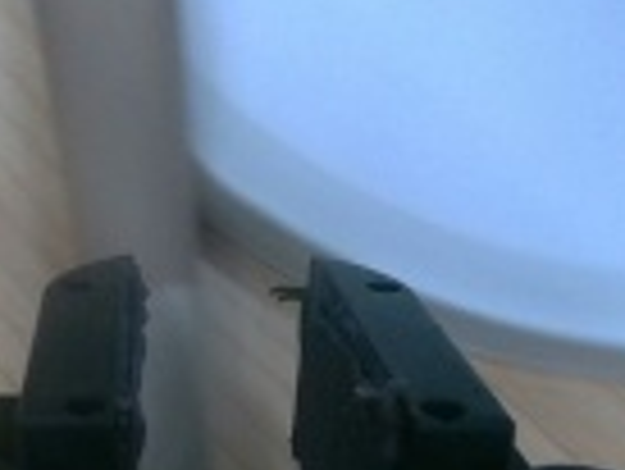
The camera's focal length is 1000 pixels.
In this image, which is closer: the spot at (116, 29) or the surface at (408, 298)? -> surface at (408, 298)
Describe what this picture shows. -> A blurry close-up shows two dark gripper fingers held open in front of a pale, round-edged object and a grey strip, with a light wood-like surface behind them.
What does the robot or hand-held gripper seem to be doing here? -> Possibly reaching towards a grey upright strip
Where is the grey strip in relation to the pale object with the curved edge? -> The grey strip is to the left of the pale object, right next to it.
